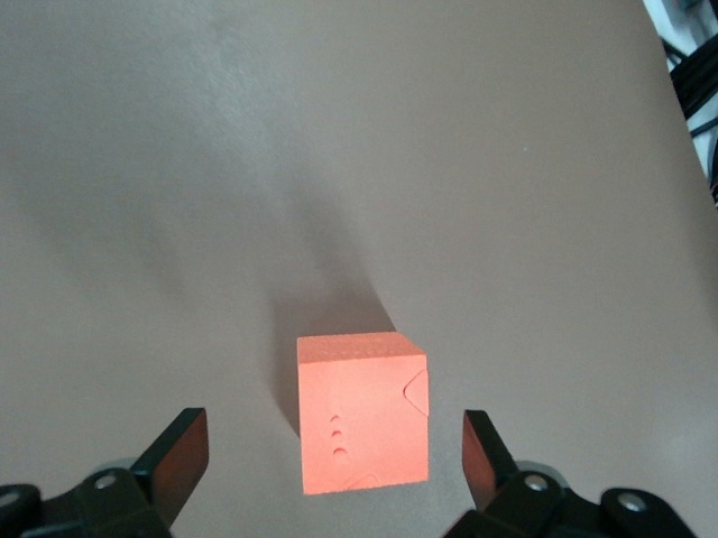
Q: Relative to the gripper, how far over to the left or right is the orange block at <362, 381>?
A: Right 1.0 centimetres.
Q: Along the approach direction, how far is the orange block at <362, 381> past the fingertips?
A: 3.7 centimetres.
